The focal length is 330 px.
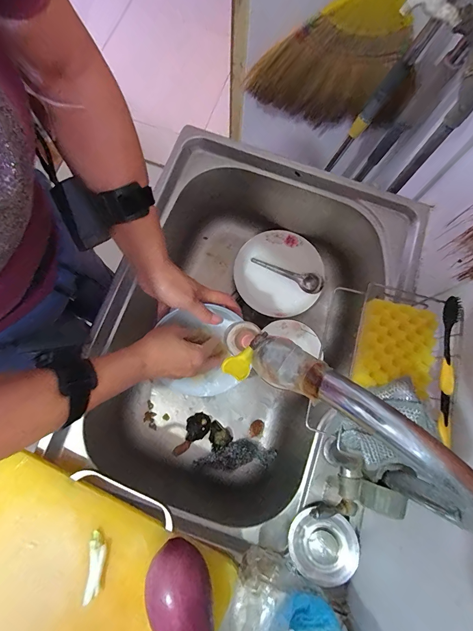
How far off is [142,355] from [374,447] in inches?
10.19

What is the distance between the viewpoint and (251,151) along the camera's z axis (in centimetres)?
52.8

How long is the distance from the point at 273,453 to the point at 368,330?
359 mm

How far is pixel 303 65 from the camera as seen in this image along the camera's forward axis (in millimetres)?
759

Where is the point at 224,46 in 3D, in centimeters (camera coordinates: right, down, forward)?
(-7.9, -182.6, 221.1)

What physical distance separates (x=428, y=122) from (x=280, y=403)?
0.658m

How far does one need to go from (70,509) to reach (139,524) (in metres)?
0.084

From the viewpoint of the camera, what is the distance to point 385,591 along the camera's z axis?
334 mm

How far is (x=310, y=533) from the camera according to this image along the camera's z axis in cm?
41.4

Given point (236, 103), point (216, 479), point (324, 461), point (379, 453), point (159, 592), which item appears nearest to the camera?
point (379, 453)

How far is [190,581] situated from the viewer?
1.104 feet

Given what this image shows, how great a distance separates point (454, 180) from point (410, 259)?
0.208 metres

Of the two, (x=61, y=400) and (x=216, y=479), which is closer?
(x=61, y=400)

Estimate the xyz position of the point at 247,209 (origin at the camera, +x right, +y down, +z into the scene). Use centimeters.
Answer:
(2.3, -21.7, 67.0)

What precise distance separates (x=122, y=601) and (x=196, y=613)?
0.105m

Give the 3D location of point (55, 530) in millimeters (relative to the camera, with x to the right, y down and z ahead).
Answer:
(-212, 252, 381)

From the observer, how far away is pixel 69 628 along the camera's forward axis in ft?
1.189

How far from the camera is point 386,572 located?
34.4 centimetres

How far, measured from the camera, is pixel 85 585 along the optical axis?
36.3cm

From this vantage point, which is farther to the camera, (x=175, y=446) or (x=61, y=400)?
(x=175, y=446)

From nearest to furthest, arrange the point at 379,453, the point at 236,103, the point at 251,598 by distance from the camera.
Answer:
1. the point at 379,453
2. the point at 251,598
3. the point at 236,103

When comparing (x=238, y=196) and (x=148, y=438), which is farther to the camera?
(x=238, y=196)

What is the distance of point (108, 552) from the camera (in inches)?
14.82
